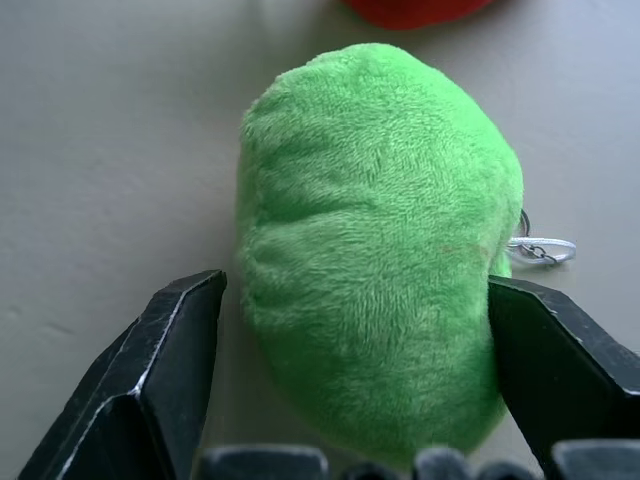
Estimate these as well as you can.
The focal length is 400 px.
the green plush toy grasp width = 7 cm.
